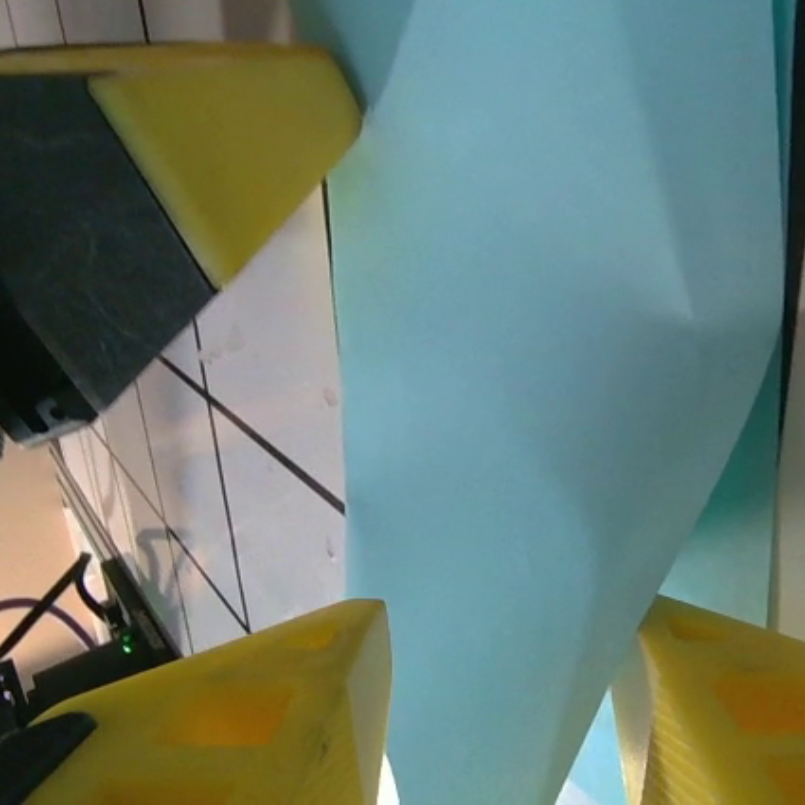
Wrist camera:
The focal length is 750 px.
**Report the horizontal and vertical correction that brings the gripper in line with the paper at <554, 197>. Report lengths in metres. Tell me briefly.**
The offset is 0.008 meters right and 0.047 meters up.

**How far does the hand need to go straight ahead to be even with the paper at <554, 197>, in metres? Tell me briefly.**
0.032 meters from the fingertips.

